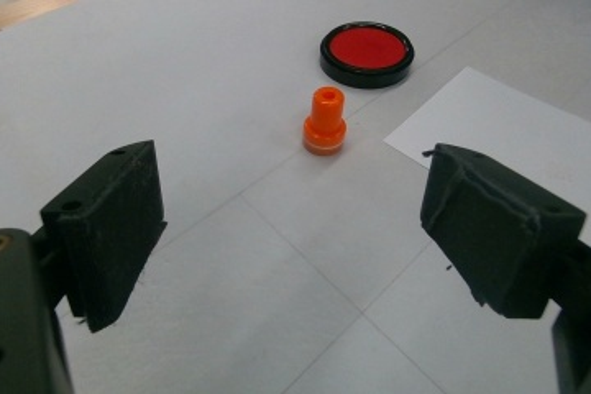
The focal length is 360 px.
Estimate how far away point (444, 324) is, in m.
0.159
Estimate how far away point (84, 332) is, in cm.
16.2
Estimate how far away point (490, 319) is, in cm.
16.0
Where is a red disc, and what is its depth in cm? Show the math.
Location: (365, 46)
Edge pixels: (330, 47), (404, 47)
Span in the image = 404 - 330 = 74 px
Real span: about 5.4 cm
Depth = focal length * real span / span in the image = 360 * 5.4 / 74 = 26.3 cm
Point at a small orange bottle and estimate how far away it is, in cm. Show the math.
Location: (325, 125)
Edge pixels: (325, 87), (325, 155)
Span in the image = 155 - 87 = 68 px
Real span: about 3.9 cm
Depth = focal length * real span / span in the image = 360 * 3.9 / 68 = 20.6 cm
